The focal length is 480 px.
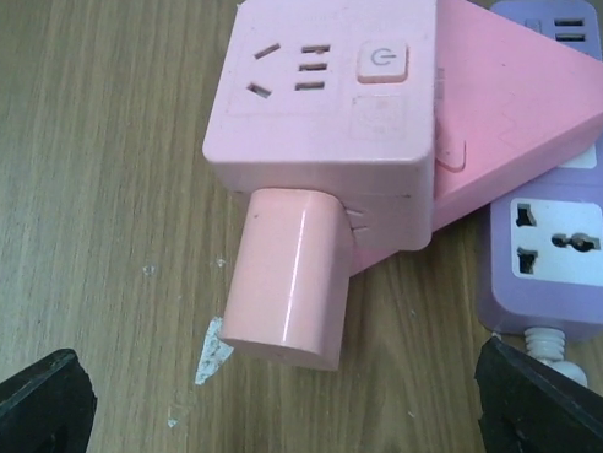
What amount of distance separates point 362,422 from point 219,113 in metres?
0.128

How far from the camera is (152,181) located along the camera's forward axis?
199 millimetres

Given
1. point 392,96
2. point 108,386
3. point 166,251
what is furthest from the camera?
point 166,251

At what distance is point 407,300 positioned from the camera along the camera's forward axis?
0.207 metres

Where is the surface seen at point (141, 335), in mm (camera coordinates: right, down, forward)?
(-60, 41, 178)

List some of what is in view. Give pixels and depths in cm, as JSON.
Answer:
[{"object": "pink cube socket", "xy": [318, 117], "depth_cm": 12.1}, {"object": "purple power strip", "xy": [557, 238], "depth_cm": 19.3}, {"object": "pink triangular strip", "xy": [532, 98], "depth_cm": 17.9}]

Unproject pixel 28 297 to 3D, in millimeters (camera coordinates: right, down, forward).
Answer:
(-101, 26, 174)

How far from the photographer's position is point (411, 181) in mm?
119

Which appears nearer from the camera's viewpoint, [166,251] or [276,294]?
[276,294]

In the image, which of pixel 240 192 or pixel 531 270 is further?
pixel 531 270

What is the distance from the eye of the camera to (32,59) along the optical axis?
8.09 inches

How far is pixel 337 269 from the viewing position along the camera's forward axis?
0.130 metres

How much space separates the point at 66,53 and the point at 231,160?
0.139 m

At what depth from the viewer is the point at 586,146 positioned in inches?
7.57

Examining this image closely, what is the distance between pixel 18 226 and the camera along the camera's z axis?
0.181 metres

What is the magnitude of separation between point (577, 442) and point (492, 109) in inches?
5.48

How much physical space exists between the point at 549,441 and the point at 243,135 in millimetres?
91

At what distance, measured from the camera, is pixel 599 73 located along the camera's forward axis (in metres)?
0.178
